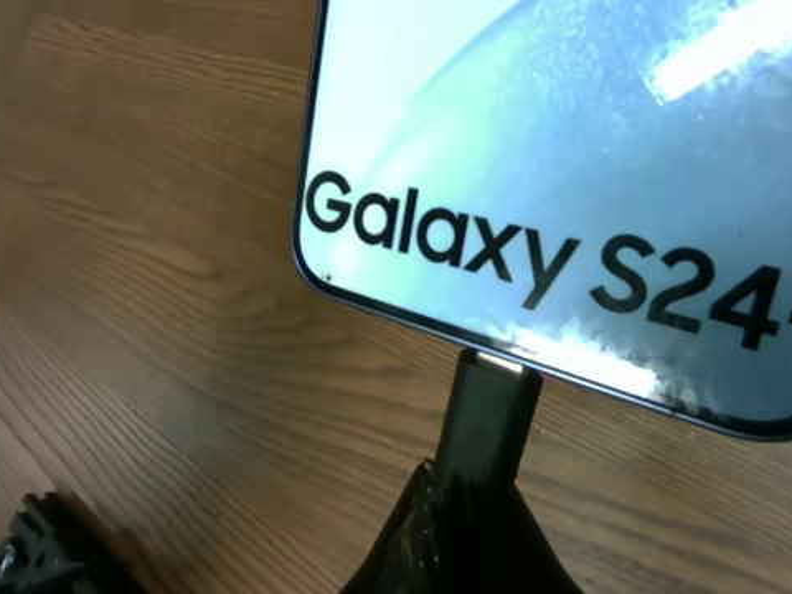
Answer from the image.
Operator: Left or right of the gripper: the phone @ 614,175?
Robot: Right
